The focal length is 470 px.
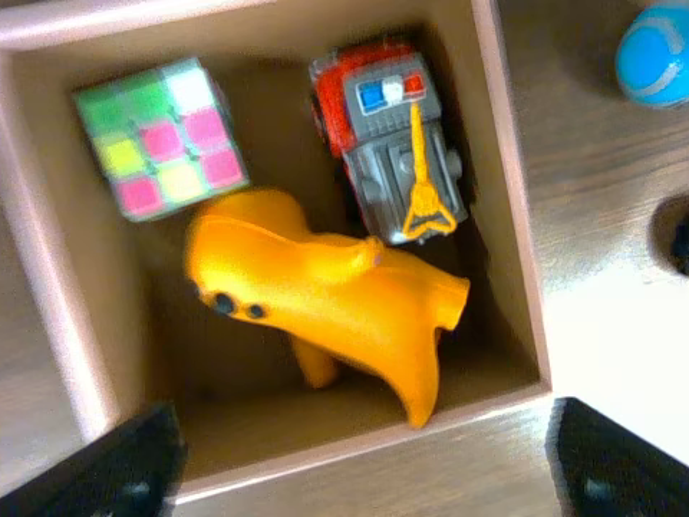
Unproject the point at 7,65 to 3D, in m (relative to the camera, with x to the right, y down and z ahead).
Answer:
(-0.122, -0.070, 0.176)

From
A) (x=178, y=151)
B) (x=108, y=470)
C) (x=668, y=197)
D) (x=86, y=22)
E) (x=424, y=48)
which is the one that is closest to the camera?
(x=108, y=470)

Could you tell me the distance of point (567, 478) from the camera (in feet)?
0.28

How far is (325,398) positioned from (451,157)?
141 millimetres

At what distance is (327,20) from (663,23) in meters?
0.18

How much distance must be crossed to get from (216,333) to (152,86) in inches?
5.65

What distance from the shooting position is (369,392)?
0.24m

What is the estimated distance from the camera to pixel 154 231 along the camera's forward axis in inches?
11.02

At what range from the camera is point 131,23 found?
0.578 feet

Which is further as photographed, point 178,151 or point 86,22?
point 178,151

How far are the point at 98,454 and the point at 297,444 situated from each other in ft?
0.46

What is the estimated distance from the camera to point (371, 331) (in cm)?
21.3

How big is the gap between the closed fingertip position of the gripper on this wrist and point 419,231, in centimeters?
13.1

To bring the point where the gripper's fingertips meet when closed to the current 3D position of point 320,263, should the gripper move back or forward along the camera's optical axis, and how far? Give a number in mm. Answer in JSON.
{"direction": "forward", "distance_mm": 122}

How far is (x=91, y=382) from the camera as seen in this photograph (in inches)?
7.53

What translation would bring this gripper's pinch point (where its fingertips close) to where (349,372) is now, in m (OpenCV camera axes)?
(-0.001, 0.034, 0.182)

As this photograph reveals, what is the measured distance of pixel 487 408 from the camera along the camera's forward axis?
0.641 feet

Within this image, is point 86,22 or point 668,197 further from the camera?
point 668,197

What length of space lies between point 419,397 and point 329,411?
51 mm

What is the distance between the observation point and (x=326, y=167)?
28.2cm

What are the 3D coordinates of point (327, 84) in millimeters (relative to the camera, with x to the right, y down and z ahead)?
(-8, -84, 225)

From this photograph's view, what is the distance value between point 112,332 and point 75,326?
0.069 ft

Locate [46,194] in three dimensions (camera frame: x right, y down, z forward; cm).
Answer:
(-11.4, -2.5, 18.5)

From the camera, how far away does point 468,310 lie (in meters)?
0.29

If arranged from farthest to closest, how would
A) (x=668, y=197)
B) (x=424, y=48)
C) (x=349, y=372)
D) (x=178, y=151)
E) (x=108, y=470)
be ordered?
(x=668, y=197), (x=349, y=372), (x=424, y=48), (x=178, y=151), (x=108, y=470)

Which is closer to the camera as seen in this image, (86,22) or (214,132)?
(86,22)

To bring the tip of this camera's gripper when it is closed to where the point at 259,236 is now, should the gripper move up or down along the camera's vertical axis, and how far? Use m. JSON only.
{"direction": "up", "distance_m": 0.045}
